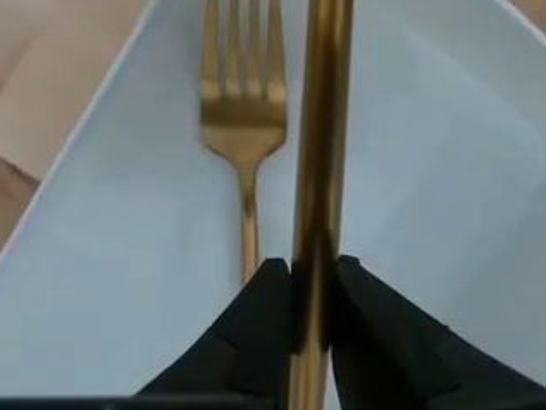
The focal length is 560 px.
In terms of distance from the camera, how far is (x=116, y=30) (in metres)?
0.14

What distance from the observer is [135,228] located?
165mm

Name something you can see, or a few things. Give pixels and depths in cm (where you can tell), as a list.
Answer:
- white rectangular bin (543, 198): 18.3 cm
- slim gold utensil handle (322, 76)

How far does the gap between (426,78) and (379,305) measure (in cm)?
9.8

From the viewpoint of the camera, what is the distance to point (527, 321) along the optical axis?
0.652 feet

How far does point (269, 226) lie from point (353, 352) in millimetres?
84

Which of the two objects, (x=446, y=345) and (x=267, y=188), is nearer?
(x=446, y=345)

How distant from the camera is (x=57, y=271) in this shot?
0.17 m

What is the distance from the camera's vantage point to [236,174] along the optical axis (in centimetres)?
16.2

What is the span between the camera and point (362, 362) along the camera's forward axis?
0.279ft

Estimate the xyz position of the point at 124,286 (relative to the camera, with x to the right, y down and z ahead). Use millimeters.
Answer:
(-45, 25, 171)

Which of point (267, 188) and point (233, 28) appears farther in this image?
point (267, 188)

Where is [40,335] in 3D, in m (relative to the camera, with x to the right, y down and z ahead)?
(-0.072, 0.040, 0.173)

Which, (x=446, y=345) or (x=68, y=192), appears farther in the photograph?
(x=68, y=192)

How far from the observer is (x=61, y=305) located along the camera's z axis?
0.17m

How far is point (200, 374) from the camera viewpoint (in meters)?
0.06

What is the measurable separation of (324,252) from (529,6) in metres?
0.11
